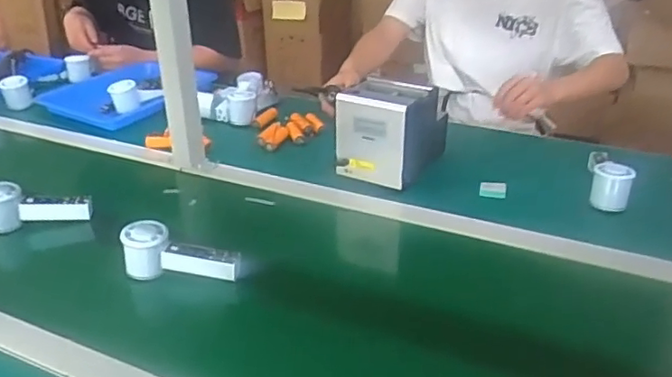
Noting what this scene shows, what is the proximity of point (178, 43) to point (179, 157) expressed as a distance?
19.8 centimetres

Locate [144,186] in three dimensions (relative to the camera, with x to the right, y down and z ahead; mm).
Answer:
(-422, -5, 1315)

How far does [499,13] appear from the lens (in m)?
1.431

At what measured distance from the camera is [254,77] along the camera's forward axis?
1.280 meters

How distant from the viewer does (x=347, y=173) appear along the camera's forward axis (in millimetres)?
979

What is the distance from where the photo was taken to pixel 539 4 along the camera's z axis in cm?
137.5

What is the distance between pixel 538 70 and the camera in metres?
1.450

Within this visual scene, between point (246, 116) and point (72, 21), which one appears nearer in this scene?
point (246, 116)

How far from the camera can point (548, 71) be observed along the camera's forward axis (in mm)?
1437

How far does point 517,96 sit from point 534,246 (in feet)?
1.301

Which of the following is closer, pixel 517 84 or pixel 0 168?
pixel 517 84

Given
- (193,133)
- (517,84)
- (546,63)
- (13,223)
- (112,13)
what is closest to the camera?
(13,223)

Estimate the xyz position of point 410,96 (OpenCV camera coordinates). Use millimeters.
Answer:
(121, -150, 967)

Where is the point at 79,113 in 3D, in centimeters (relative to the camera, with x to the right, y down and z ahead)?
(-53.9, -15.8, 125.5)

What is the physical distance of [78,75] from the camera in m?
1.458

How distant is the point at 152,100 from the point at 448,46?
0.744 meters

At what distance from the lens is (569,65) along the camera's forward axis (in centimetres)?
138.9

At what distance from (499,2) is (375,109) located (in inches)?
27.12

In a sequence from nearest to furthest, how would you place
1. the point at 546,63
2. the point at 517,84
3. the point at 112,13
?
the point at 517,84
the point at 546,63
the point at 112,13

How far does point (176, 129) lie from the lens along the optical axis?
1.009 meters

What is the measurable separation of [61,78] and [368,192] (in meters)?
0.915

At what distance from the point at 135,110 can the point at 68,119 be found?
0.478 ft

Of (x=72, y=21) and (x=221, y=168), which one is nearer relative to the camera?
(x=221, y=168)
